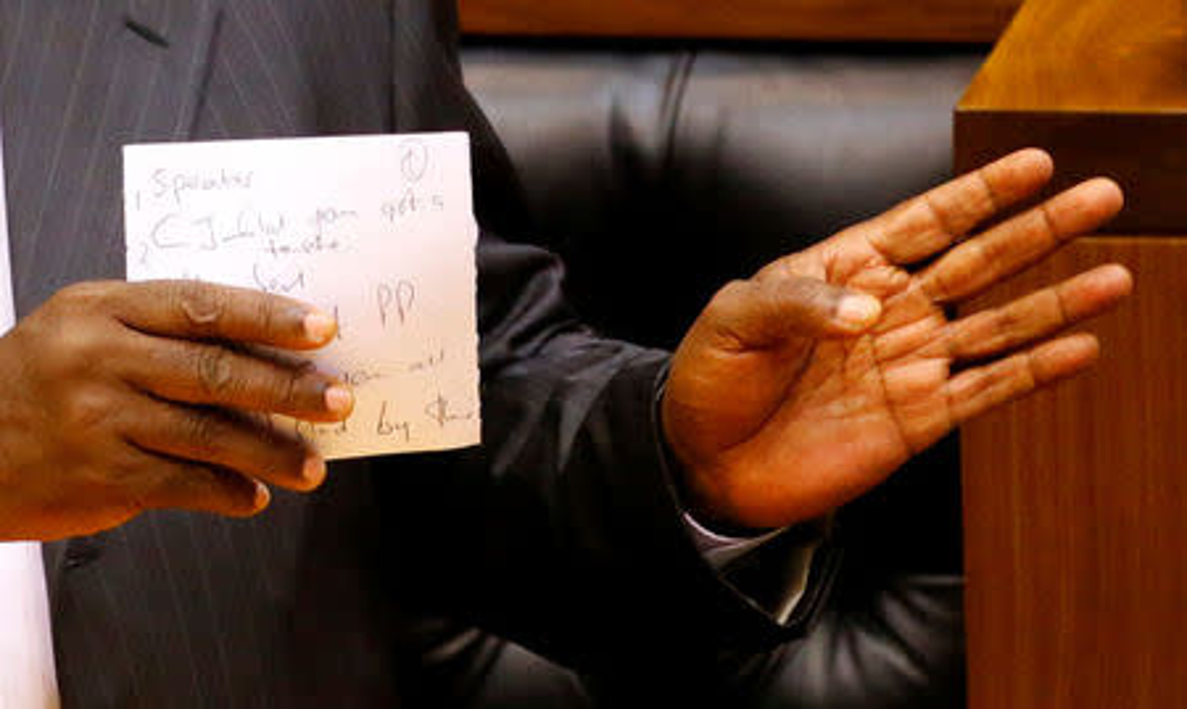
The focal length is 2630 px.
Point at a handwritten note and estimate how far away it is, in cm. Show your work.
Location: (336, 264)
Endpoints: (130, 146), (476, 370)
Apparent size = √((476 - 130)² + (370 - 146)²) = 412 px
Real size ≈ 11.5 cm
Distance from the camera = focal length × real size / apparent size = 2630 × 11.5 / 412 = 73.4 cm
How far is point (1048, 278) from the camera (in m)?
0.719
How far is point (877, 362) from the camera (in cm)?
76.9
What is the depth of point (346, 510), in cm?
90.5
